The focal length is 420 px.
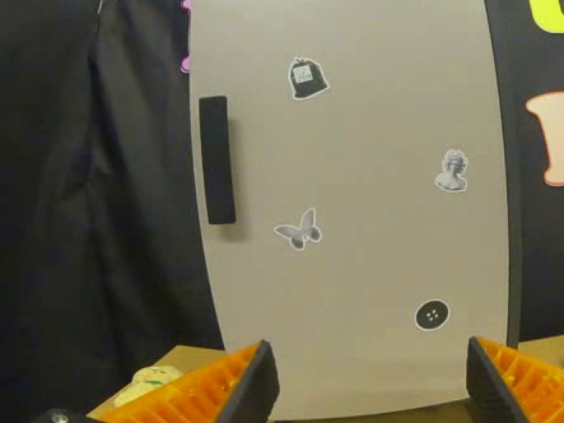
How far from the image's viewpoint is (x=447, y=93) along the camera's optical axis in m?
0.414

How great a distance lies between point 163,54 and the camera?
1.188m

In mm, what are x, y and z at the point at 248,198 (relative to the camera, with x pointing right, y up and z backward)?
(-35, 15, -438)

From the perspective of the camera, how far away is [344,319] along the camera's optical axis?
17.81 inches

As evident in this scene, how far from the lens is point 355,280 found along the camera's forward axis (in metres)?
0.447

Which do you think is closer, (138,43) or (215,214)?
(215,214)

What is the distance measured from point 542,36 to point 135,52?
1.329 meters

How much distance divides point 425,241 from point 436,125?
0.148 metres

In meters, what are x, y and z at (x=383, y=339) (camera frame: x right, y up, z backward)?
(0.111, -0.173, -0.455)

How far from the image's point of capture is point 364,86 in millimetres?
417

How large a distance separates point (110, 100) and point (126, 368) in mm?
919

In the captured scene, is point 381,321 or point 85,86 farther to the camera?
point 85,86

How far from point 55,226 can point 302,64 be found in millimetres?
954

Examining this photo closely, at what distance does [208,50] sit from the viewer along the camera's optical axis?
1.377ft

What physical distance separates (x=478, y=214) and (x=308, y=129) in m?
0.219

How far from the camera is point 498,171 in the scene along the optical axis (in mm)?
424

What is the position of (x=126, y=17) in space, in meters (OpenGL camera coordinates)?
(-0.569, 0.718, -1.210)

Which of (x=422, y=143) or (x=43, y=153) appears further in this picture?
(x=43, y=153)

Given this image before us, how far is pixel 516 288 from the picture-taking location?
44.6 cm

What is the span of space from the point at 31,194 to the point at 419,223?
102.7 centimetres

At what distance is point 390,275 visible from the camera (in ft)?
1.461
